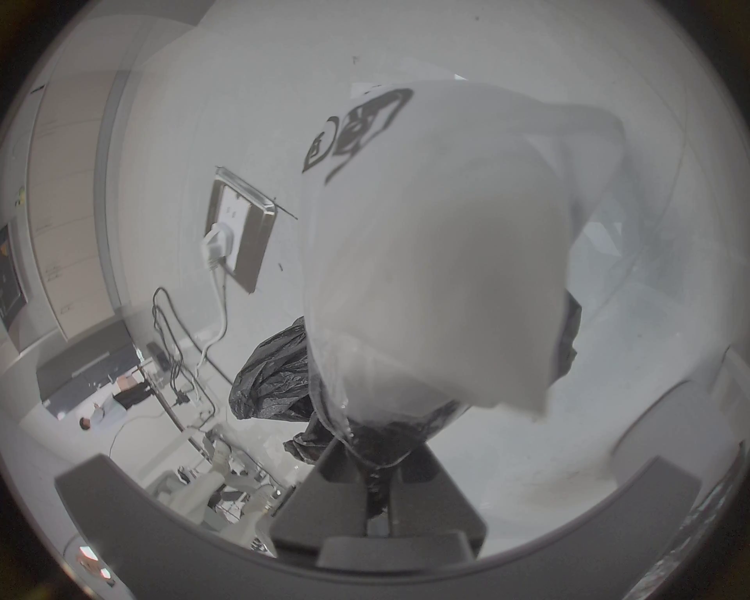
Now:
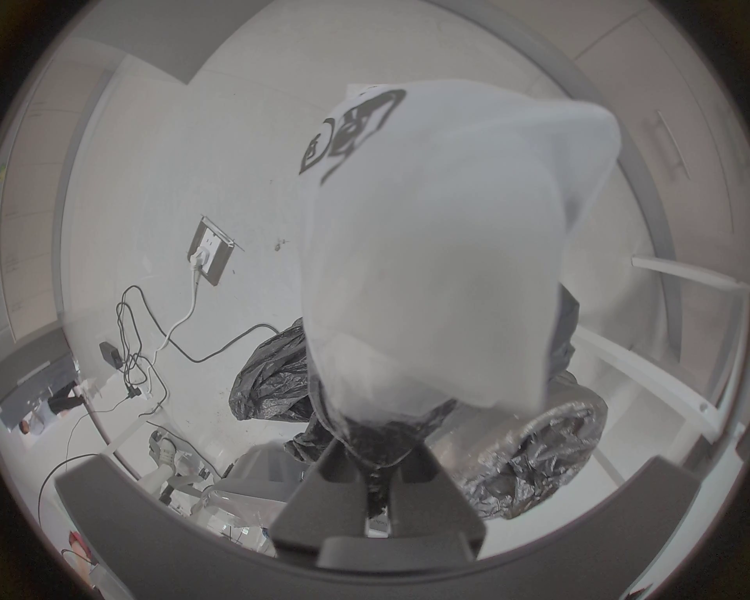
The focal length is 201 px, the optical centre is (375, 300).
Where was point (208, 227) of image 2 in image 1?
[228, 185]
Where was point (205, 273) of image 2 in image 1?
[232, 271]
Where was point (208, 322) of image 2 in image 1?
[248, 349]
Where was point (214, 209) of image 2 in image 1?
[238, 148]
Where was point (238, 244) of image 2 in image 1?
[287, 207]
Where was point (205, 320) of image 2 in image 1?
[243, 346]
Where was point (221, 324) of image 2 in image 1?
hidden
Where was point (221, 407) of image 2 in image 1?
[279, 443]
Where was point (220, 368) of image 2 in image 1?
hidden
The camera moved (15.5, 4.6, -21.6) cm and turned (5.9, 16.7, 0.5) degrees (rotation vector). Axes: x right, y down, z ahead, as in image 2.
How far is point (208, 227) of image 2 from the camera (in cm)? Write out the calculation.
Match in image 1: (228, 185)
Lens distortion: too large to triangulate
Depth ≈ 35.2 cm
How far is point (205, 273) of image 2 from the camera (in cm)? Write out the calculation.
Match in image 1: (232, 271)
Lens distortion: too large to triangulate
Depth ≈ 37.7 cm
